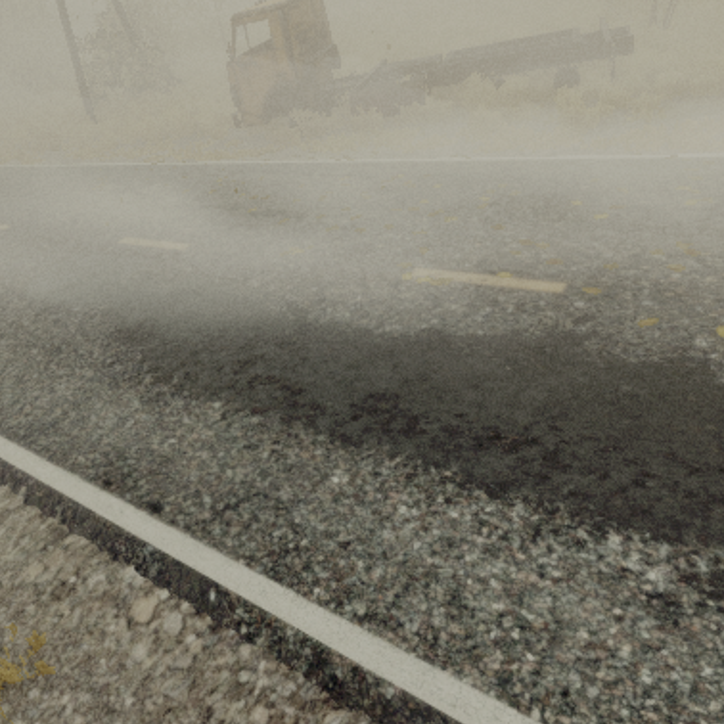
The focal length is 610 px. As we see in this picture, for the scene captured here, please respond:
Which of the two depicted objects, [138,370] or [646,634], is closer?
[646,634]

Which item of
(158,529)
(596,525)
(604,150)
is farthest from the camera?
(604,150)

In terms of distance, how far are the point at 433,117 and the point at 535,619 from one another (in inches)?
415

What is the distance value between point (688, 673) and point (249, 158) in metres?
11.6

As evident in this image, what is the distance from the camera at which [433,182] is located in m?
8.59

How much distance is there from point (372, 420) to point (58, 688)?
2.66 metres

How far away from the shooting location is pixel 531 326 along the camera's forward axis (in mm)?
5255

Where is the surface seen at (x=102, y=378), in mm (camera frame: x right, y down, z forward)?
(-2600, 158, 5886)

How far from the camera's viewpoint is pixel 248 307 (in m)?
6.45

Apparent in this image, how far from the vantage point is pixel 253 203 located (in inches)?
362

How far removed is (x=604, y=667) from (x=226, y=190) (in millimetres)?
8957

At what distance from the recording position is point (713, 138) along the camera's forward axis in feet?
28.1

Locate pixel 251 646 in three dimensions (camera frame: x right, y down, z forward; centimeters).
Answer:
(-65, 163, 354)

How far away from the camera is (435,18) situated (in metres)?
21.4

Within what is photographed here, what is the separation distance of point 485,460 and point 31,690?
10.3ft

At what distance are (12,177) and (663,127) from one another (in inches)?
568

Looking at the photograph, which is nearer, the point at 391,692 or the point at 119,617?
the point at 391,692

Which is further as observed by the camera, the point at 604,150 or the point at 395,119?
the point at 395,119

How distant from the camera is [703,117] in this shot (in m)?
9.31

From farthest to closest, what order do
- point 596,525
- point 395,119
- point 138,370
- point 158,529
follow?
point 395,119 → point 138,370 → point 158,529 → point 596,525

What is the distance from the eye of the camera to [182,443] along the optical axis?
488cm

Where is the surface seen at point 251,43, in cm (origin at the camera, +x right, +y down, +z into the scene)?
(-540, -1550, 2884)

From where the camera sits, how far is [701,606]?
3.20 m
